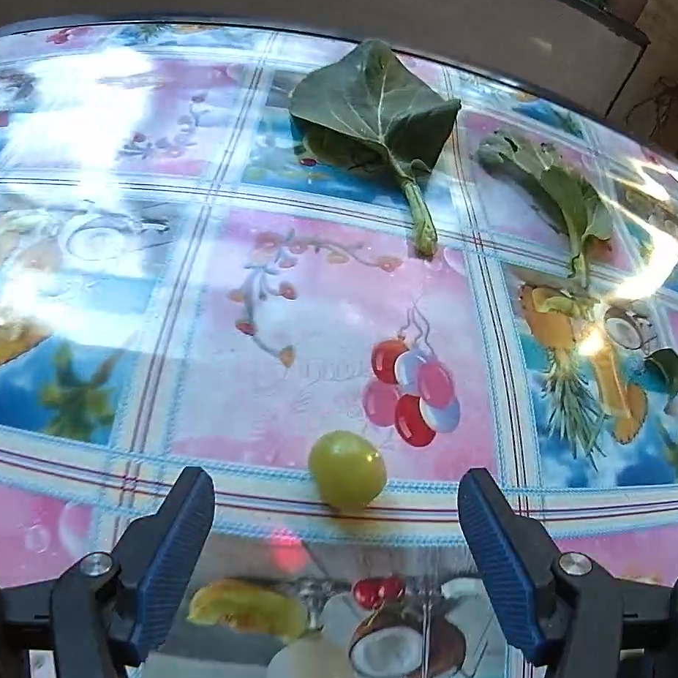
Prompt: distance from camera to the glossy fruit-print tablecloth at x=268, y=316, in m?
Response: 0.180 m

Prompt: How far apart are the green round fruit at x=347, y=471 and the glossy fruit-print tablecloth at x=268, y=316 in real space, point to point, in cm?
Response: 7.5 cm

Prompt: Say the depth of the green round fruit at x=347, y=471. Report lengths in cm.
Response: 13.4 cm

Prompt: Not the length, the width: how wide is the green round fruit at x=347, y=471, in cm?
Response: 2.6 cm

